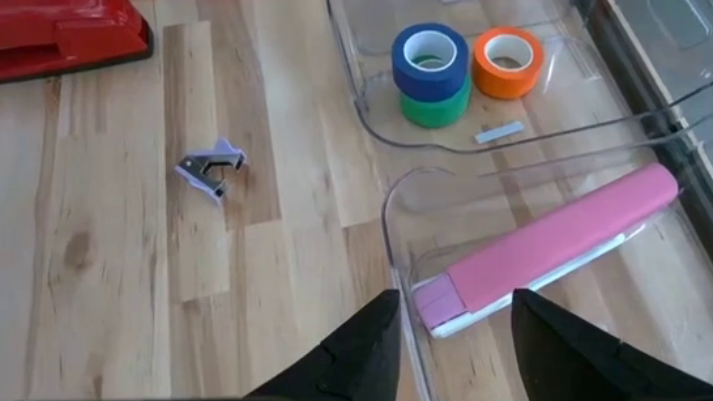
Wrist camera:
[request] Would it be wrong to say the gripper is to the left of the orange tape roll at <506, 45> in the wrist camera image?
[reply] no
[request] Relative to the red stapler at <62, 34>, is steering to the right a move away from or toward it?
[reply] away from
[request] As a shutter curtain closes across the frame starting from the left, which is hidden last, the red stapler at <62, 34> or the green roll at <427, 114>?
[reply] the green roll
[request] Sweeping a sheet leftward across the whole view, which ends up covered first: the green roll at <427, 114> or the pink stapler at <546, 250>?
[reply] the pink stapler
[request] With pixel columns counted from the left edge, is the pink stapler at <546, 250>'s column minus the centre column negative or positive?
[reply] positive
